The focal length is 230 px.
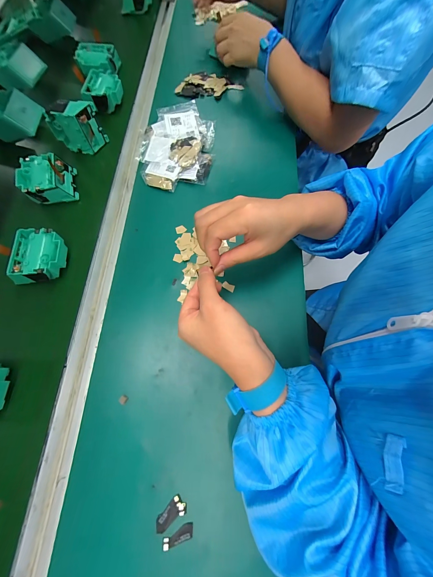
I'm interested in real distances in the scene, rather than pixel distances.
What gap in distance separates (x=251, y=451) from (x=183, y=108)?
1.913 ft

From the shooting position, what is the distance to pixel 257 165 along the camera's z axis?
509 mm

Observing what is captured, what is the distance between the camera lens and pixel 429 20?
0.911ft

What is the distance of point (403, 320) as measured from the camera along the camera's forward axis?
17.7cm

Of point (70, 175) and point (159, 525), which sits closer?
point (159, 525)

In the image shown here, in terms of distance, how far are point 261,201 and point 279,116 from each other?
34.7cm

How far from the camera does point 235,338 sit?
0.22 meters

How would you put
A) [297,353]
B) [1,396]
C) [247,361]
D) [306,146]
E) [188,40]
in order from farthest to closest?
[188,40], [306,146], [297,353], [1,396], [247,361]

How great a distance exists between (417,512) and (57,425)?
371 millimetres

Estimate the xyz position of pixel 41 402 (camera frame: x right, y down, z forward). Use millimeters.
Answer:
(-235, 153, 314)

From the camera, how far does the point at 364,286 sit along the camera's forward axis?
0.800ft

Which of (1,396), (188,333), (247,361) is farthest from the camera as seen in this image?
(1,396)

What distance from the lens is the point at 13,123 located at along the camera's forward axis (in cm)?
41.8

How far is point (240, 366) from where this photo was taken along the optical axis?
218 millimetres

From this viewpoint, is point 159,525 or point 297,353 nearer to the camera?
point 159,525

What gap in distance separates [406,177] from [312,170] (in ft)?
1.11

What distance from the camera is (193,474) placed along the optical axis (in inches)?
11.17

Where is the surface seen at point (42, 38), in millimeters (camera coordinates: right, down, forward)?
(-405, -584, 546)

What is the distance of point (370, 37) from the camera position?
0.30m

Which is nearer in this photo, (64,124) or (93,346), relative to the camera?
(93,346)

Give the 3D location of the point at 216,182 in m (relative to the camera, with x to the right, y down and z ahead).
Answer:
(0.000, -0.210, 0.460)

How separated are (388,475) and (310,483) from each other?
6.1cm

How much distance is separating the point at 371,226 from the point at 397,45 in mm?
223
